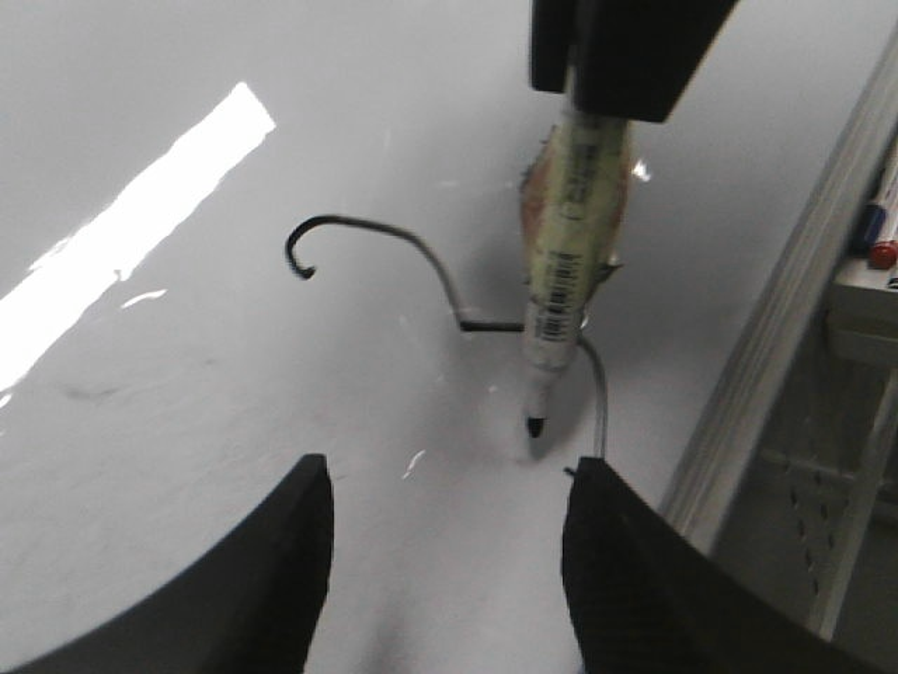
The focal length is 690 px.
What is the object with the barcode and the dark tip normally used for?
Writing or drawing
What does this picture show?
It shows a marker with a barcode held close to a shiny pale board that has a dark curving line on it, with black gripper fingers in the foreground.
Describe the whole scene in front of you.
A whiteboard-like surface fills most of the view, with a bright glare at the left and a curved dark line drawn on it. A pale marker with a barcode and a dark tip is held against or near the surface by something black at the top, and two black gripper fingers show at the bottom. A grey metal edge runs along the right side, with the ends of some pens or markers beyond it.
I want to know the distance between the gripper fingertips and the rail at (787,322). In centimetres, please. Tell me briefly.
17.1 cm, roughly.
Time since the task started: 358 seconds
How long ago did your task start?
358 seconds
